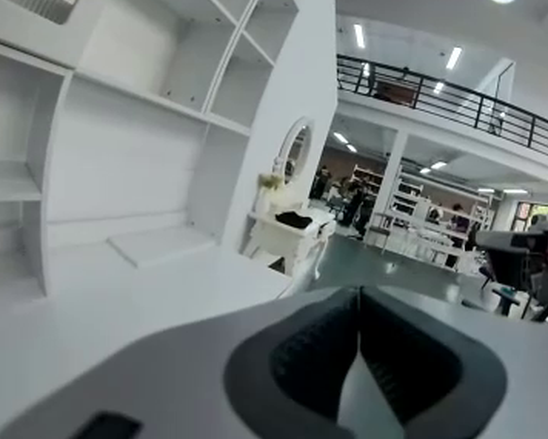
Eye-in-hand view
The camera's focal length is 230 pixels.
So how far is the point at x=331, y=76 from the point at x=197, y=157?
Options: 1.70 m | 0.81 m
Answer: 1.70 m
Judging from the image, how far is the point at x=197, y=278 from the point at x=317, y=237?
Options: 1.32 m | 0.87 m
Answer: 1.32 m
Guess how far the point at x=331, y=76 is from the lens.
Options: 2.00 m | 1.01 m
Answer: 2.00 m
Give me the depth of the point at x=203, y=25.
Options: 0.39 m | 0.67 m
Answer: 0.67 m
